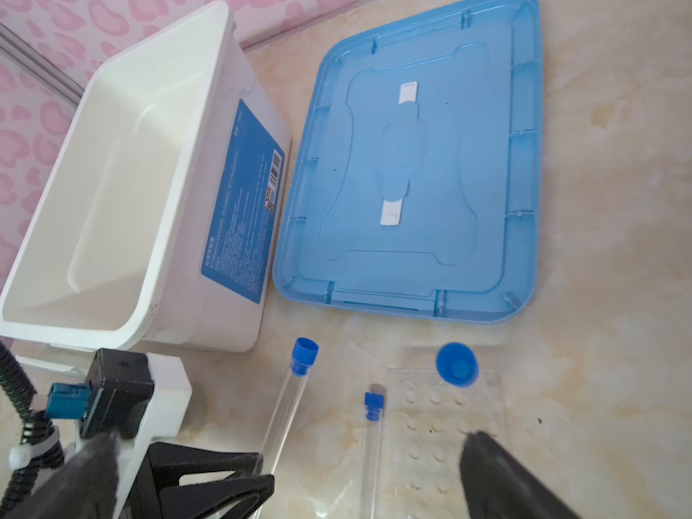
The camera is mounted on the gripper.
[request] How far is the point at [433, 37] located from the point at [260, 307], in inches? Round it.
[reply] 14 in
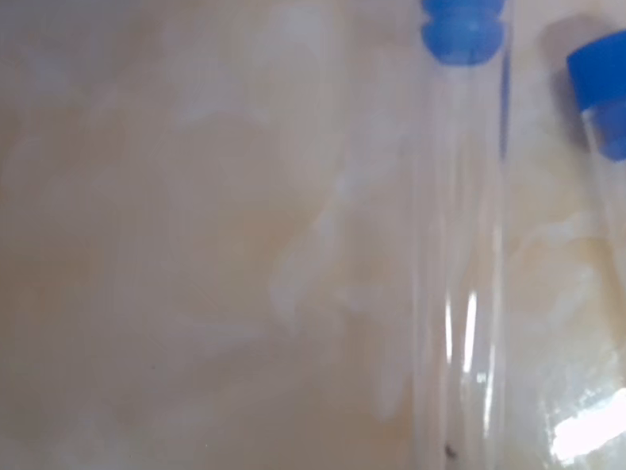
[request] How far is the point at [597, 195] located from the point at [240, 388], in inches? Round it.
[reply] 3 in
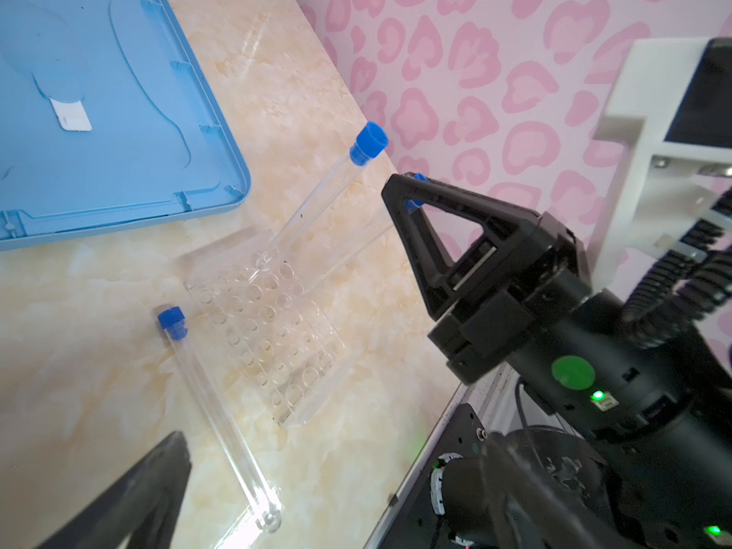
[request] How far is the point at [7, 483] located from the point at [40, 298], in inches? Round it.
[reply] 4 in
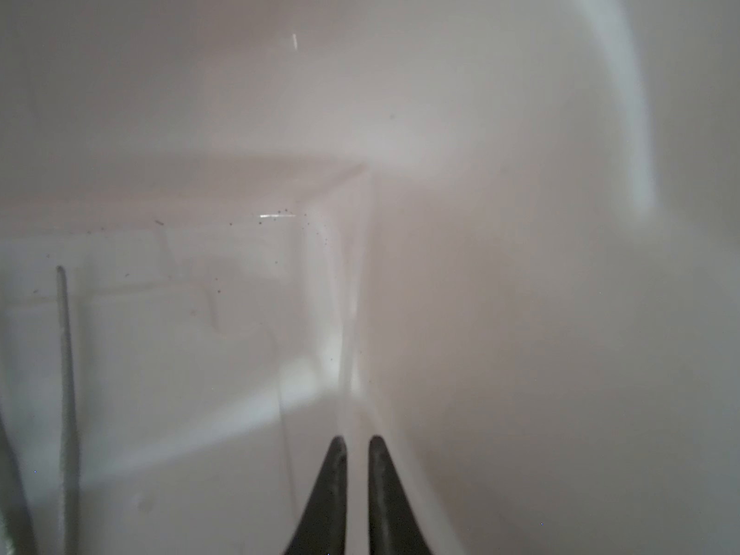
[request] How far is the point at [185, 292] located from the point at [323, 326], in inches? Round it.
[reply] 2 in
